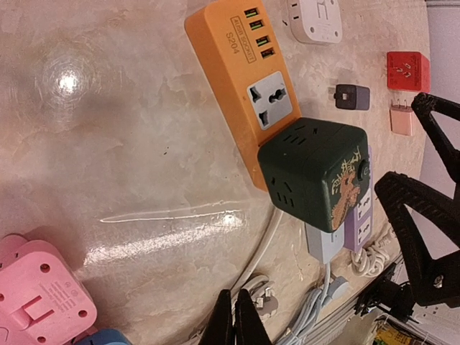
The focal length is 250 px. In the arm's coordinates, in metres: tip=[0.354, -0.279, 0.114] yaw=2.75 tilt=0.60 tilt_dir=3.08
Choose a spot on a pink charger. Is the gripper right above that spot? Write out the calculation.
Pink charger: at (47, 308)
Where the gripper would land: (154, 211)
Gap right in the picture: about -0.090 m
Gap up in the picture: about -0.026 m
Picture right, in the arm's axes = (cos(yaw), sin(yaw)) = (cos(2.75), sin(2.75)) = (-0.924, 0.382)
Picture up, in the arm's axes = (-sin(yaw), cos(yaw)) = (-0.382, -0.924)
Move = gap right * picture right + gap up * picture up = -0.090 * (-0.924, 0.382) + (-0.026) * (-0.382, -0.924) = (0.093, -0.010) m
Goal = tip + move = (0.354, -0.279) + (0.093, -0.010) = (0.447, -0.289) m
Length of the move = sqrt(0.093^2 + (-0.010)^2) = 0.094 m
Lined up (within 0.02 m)? 0.094 >= 0.02, so no
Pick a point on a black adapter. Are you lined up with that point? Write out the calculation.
Black adapter: at (315, 161)
Where the gripper would land: (154, 211)
Gap right in the picture: about 0.071 m
Gap up in the picture: about 0.042 m
Picture right, in the arm's axes = (cos(yaw), sin(yaw)) = (cos(2.75), sin(2.75)) = (-0.924, 0.382)
Picture up, in the arm's axes = (-sin(yaw), cos(yaw)) = (-0.382, -0.924)
Move = gap right * picture right + gap up * picture up = 0.071 * (-0.924, 0.382) + 0.042 * (-0.382, -0.924) = (-0.082, -0.012) m
Goal = tip + move = (0.354, -0.279) + (-0.082, -0.012) = (0.272, -0.291) m
Length of the move = sqrt((-0.082)^2 + (-0.012)^2) = 0.083 m
Lined up (within 0.02 m)? 0.083 >= 0.02, so no
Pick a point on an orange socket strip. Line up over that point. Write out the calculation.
Orange socket strip: at (231, 34)
Where the gripper would land: (154, 211)
Gap right in the picture: about 0.049 m
Gap up in the picture: about 0.121 m
Picture right, in the arm's axes = (cos(yaw), sin(yaw)) = (cos(2.75), sin(2.75)) = (-0.924, 0.382)
Picture up, in the arm's axes = (-sin(yaw), cos(yaw)) = (-0.382, -0.924)
Move = gap right * picture right + gap up * picture up = 0.049 * (-0.924, 0.382) + 0.121 * (-0.382, -0.924) = (-0.091, -0.093) m
Goal = tip + move = (0.354, -0.279) + (-0.091, -0.093) = (0.263, -0.372) m
Length of the move = sqrt((-0.091)^2 + (-0.093)^2) = 0.130 m
Lined up before the move (within 0.02 m)? 0.130 >= 0.02, so no
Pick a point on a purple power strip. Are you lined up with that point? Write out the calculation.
Purple power strip: at (358, 222)
Where the gripper would land: (154, 211)
Gap right in the picture: about 0.244 m
Gap up in the picture: about -0.072 m
Picture right, in the arm's axes = (cos(yaw), sin(yaw)) = (cos(2.75), sin(2.75)) = (-0.924, 0.382)
Picture up, in the arm's axes = (-sin(yaw), cos(yaw)) = (-0.382, -0.924)
Move = gap right * picture right + gap up * picture up = 0.244 * (-0.924, 0.382) + (-0.072) * (-0.382, -0.924) = (-0.198, 0.160) m
Goal = tip + move = (0.354, -0.279) + (-0.198, 0.160) = (0.156, -0.119) m
Length of the move = sqrt((-0.198)^2 + 0.160^2) = 0.255 m
Lined up (within 0.02 m)? 0.255 >= 0.02, so no
